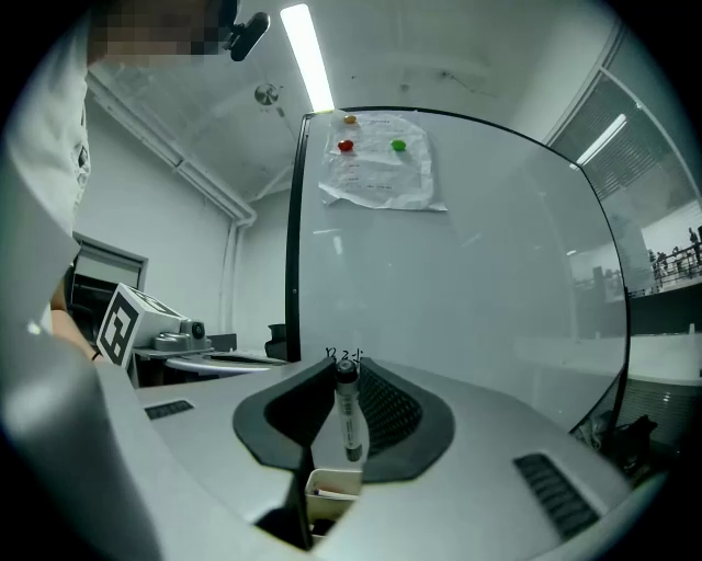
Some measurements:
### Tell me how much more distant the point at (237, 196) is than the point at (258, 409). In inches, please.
Roughly 75.6 inches.

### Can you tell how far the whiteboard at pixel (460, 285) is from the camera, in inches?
Roughly 8.4 inches.

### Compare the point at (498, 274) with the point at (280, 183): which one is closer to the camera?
The point at (498, 274).

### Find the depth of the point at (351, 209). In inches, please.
Roughly 9.7 inches.

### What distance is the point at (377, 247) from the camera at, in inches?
Roughly 9.1 inches.

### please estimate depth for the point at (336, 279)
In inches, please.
Roughly 8.9 inches.

